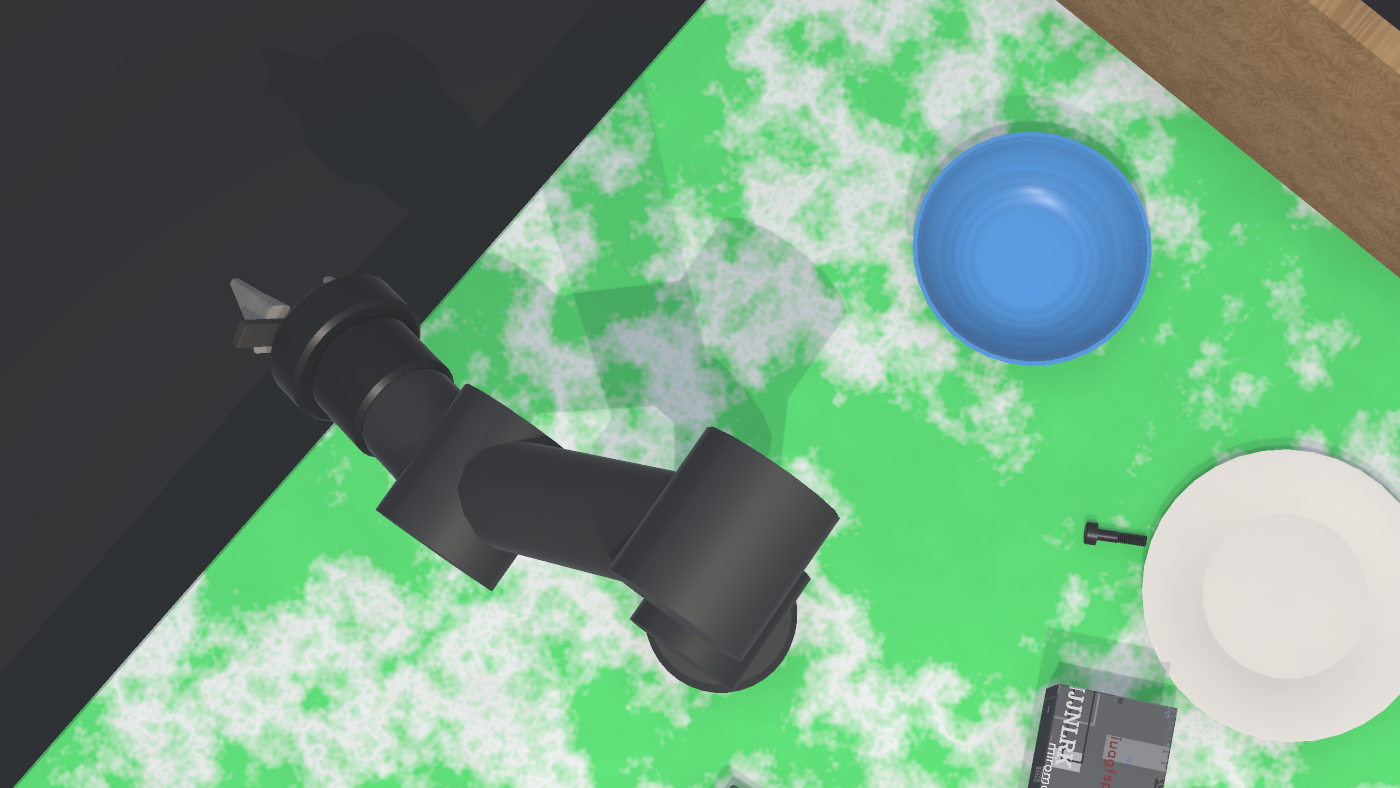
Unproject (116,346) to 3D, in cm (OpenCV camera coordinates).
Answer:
(-55.8, -4.5, 262.8)

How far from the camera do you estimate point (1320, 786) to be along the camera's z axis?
71.47 inches

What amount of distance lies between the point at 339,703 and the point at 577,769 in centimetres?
16.5

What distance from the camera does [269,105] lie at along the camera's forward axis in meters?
2.66

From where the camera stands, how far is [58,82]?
266.8 centimetres

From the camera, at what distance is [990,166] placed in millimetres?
1857

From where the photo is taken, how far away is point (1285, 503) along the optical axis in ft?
6.03

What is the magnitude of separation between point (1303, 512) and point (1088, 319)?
19.3 centimetres

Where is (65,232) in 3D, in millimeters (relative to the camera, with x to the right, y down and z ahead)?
(-611, -156, 2645)

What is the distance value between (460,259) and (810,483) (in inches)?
34.12

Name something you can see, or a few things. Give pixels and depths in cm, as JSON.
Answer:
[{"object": "bolt", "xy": [1110, 536], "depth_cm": 183.0}, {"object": "bowl", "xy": [1032, 248], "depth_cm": 186.7}]

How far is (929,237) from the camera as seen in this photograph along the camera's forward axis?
1846mm

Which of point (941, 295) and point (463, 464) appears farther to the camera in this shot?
point (941, 295)

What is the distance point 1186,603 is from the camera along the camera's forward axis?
5.989 ft

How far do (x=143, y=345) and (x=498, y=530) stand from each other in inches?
50.77

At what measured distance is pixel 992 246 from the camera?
6.128ft

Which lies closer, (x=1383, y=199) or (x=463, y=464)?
(x=463, y=464)
